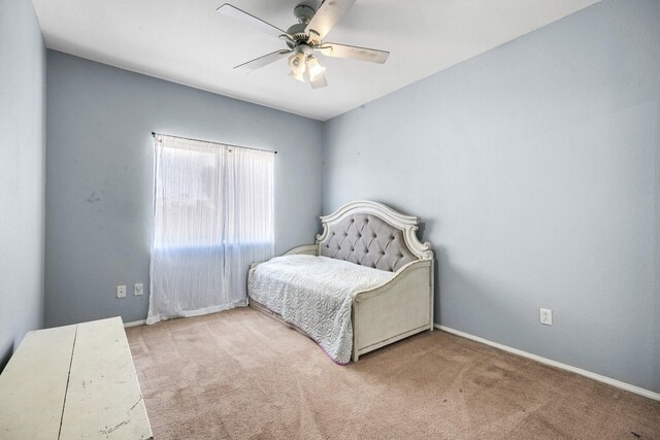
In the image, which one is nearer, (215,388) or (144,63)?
(215,388)

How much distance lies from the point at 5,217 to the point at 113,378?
102cm

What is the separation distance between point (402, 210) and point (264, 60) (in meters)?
2.00

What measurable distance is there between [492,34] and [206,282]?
355cm

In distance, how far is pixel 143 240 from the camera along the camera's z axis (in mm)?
2980

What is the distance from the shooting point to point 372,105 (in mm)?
3645

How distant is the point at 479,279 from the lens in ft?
8.64

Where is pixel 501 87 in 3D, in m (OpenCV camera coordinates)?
(1.43, -1.11, 2.48)

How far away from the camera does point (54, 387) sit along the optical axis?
108 cm

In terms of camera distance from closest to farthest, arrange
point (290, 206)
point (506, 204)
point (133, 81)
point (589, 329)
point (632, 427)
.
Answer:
point (632, 427)
point (589, 329)
point (506, 204)
point (133, 81)
point (290, 206)

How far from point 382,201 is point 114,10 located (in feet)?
9.30

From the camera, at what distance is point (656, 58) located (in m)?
1.79

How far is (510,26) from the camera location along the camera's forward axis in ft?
7.28

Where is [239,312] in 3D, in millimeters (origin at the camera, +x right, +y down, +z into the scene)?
(-1018, 1047, 3361)

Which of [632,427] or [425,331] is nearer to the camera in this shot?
[632,427]

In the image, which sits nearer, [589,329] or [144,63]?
[589,329]

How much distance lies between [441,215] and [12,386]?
9.78 feet

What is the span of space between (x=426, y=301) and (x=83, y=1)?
3495 millimetres

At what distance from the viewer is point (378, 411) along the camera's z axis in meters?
1.68

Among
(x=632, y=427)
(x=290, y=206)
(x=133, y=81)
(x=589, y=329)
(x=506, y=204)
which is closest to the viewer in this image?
(x=632, y=427)

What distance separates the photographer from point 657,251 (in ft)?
5.83

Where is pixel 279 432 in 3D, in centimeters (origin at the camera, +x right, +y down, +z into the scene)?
(-25, 108, 152)

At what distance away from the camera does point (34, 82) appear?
205 centimetres
